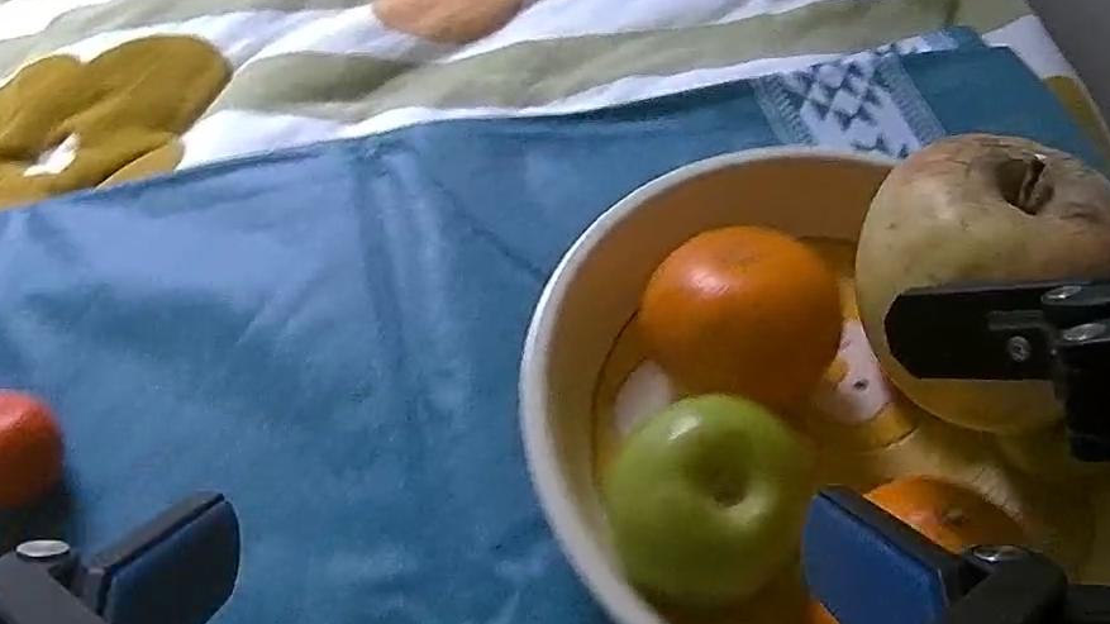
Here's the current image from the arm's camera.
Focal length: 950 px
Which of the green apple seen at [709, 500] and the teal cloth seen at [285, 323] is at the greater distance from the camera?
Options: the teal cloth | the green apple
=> the teal cloth
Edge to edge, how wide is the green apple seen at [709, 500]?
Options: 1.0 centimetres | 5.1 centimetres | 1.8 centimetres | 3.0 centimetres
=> 5.1 centimetres
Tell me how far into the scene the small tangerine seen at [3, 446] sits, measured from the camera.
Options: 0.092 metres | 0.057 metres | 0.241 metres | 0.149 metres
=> 0.241 metres
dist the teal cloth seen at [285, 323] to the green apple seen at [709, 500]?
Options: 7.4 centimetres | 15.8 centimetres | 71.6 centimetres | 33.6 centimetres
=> 15.8 centimetres
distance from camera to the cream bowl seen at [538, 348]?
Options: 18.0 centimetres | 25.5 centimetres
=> 25.5 centimetres
